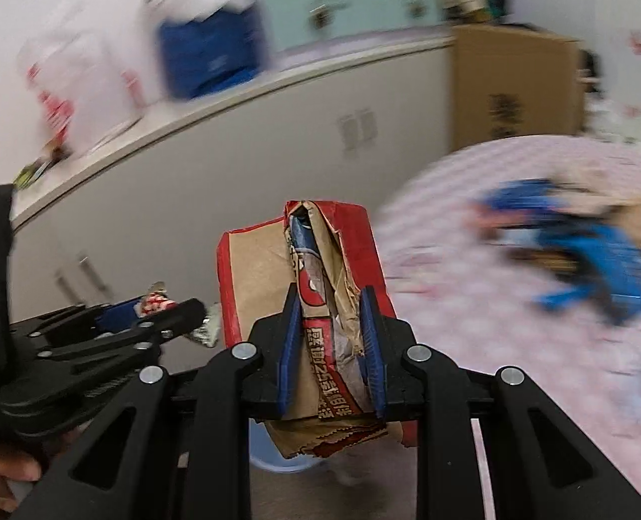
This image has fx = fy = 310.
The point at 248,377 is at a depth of 7.7 centimeters.
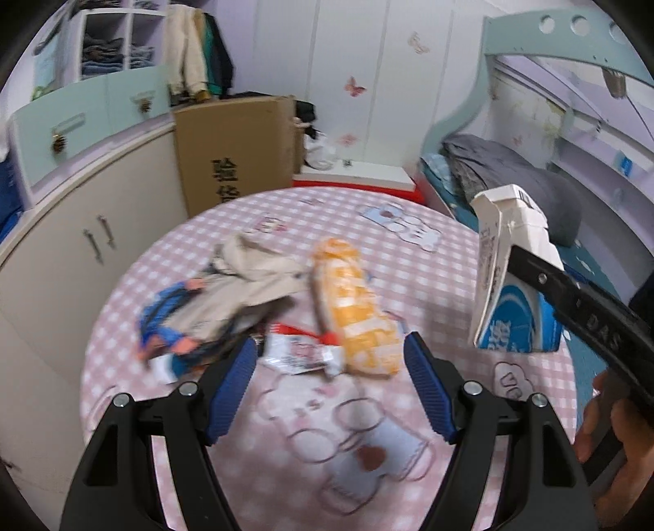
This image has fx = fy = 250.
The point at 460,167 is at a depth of 110.3 centimeters.
